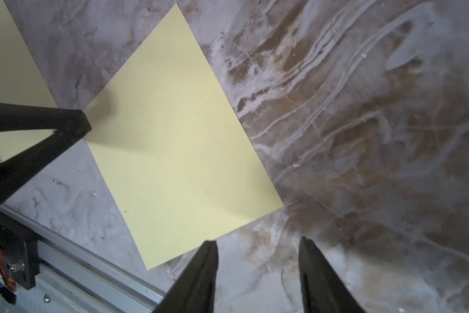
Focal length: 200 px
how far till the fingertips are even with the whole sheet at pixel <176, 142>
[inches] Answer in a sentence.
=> Measured along the approach axis, the fingertips are short of the whole sheet at pixel <176, 142> by 2.8 inches.
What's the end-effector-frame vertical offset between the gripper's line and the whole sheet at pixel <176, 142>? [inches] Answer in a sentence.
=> In the end effector frame, the vertical misalignment between the approach axis and the whole sheet at pixel <176, 142> is 0.6 inches up.
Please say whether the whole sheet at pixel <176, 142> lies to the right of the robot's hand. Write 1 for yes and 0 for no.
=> 0
